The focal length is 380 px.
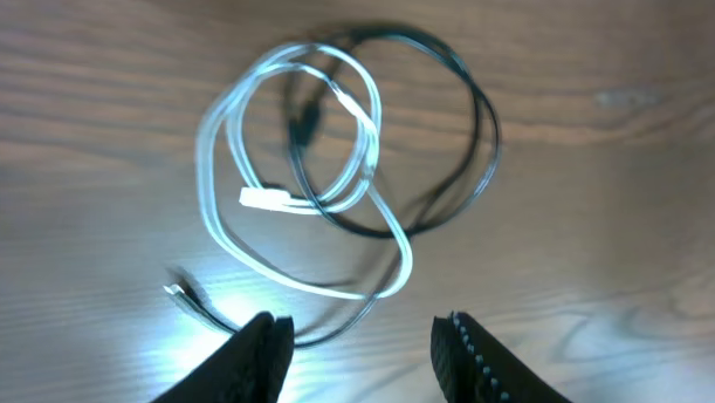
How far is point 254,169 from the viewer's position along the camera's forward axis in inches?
10.33

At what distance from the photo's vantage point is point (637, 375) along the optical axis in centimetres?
43.3

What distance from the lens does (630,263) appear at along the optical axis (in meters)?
0.40

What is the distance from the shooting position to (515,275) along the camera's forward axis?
1.154ft

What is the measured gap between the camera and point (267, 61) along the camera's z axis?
0.835 ft

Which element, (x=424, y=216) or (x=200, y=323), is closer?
(x=200, y=323)

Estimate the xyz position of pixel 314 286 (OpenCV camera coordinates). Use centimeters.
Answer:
(-3.3, 6.4, 28.9)

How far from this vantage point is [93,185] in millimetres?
233

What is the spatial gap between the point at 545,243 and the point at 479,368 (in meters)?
0.33

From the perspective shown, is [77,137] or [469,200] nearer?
[77,137]

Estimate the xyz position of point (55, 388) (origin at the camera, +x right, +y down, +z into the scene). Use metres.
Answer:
(-0.192, 0.119, 0.244)

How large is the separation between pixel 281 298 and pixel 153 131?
142 mm

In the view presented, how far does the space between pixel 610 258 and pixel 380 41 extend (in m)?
0.32

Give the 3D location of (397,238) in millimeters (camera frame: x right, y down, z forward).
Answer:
(32, 30, 306)

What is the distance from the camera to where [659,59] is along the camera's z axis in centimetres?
37.2

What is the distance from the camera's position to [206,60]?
24.3 cm

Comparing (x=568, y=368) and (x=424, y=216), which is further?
(x=568, y=368)

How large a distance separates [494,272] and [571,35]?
0.732 ft

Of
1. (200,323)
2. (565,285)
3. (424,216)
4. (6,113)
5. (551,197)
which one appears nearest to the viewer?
(6,113)

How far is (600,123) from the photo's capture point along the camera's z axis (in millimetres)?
359

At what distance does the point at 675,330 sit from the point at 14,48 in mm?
661

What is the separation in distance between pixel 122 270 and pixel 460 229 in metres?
0.25

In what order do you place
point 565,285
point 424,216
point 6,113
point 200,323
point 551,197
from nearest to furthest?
point 6,113 → point 200,323 → point 424,216 → point 551,197 → point 565,285
